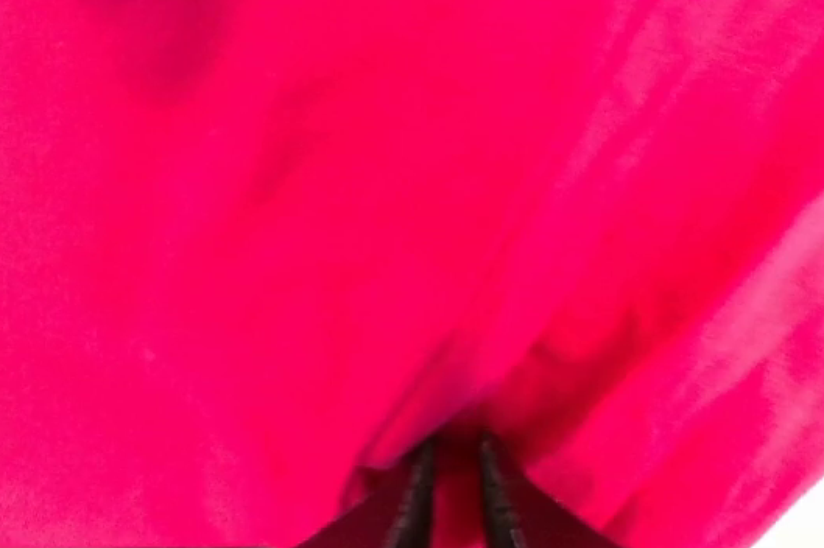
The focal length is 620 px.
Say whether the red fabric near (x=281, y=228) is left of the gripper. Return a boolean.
True
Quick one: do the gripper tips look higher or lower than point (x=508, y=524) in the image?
Higher
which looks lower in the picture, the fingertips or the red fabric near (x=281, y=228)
The fingertips
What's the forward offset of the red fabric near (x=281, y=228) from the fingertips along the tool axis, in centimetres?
1.6 centimetres
